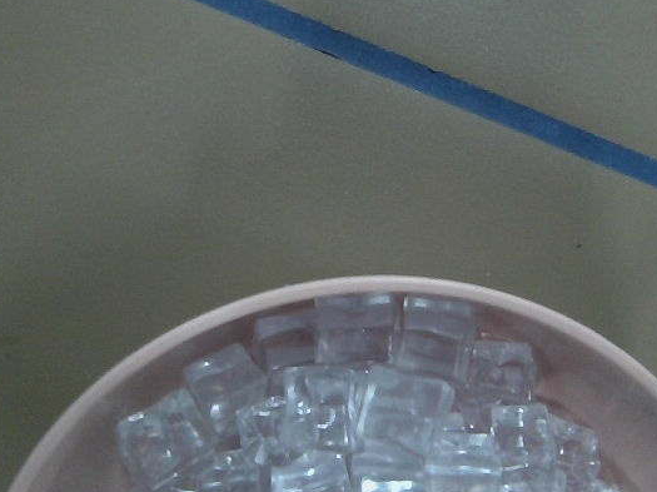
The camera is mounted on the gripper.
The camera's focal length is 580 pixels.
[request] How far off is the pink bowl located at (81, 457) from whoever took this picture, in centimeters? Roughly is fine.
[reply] 16 centimeters
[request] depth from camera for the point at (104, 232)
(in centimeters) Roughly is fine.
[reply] 23 centimeters
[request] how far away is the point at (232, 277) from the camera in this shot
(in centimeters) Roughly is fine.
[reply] 23 centimeters
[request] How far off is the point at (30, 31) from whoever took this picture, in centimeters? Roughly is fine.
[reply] 22 centimeters
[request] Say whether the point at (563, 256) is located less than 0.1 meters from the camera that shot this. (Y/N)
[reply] N
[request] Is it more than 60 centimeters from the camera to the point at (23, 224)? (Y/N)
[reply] N
